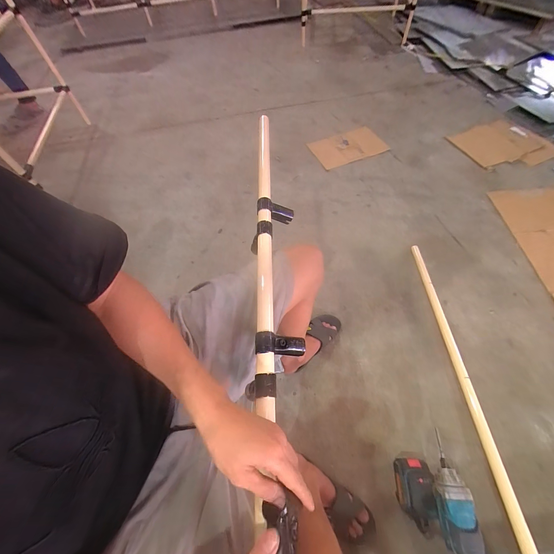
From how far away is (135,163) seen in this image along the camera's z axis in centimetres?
138.4

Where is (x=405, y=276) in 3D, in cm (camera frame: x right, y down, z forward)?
(50.3, -0.2, 102.0)

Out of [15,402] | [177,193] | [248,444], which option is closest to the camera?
[15,402]

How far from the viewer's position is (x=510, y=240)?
1237 mm

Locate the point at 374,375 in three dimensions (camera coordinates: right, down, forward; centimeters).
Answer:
(32.1, 32.5, 86.0)

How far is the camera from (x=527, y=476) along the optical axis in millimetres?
719

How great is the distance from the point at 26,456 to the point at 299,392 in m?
0.726

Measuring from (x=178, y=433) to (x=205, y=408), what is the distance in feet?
0.368

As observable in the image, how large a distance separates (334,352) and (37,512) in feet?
2.584

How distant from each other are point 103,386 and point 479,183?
178.4 cm

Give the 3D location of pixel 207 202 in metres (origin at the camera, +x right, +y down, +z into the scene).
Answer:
(-0.349, -0.378, 1.317)

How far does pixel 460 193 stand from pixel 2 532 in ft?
5.165

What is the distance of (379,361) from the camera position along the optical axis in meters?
0.883

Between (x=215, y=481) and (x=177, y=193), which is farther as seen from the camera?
(x=177, y=193)

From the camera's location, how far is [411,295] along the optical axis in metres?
0.984

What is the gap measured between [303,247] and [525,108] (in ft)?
7.417

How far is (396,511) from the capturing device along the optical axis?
68.8cm

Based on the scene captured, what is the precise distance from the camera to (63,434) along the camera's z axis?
0.237m

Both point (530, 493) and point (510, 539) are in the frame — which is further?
point (530, 493)

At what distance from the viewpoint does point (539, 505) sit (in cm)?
67.7

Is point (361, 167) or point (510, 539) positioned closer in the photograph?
point (510, 539)

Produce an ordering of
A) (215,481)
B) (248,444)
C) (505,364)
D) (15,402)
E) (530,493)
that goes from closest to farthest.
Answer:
(15,402), (248,444), (215,481), (530,493), (505,364)

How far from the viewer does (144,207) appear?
130.6 cm
